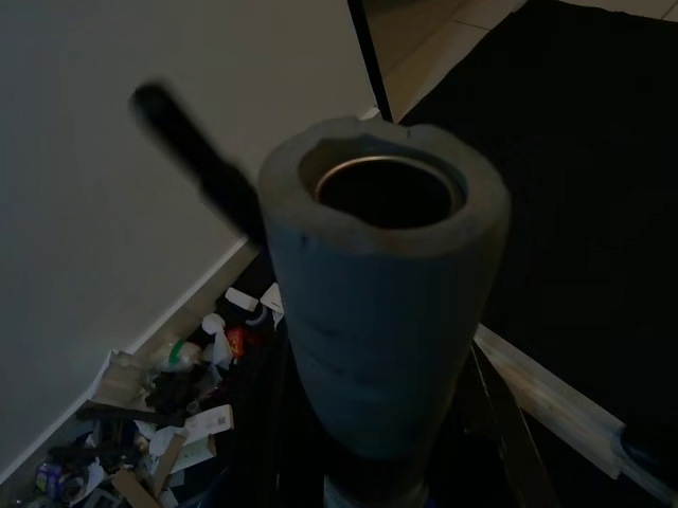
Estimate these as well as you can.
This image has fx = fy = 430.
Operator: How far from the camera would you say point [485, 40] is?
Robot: 102.0 cm
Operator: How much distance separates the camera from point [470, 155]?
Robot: 6.3 cm
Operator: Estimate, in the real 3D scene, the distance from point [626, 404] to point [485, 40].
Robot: 84.0 cm
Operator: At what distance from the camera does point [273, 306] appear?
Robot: 82.3 cm
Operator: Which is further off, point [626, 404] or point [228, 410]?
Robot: point [228, 410]
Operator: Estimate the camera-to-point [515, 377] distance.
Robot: 68.6 cm
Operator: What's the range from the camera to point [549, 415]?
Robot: 65.0 cm
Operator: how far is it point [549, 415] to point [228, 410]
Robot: 52.5 cm
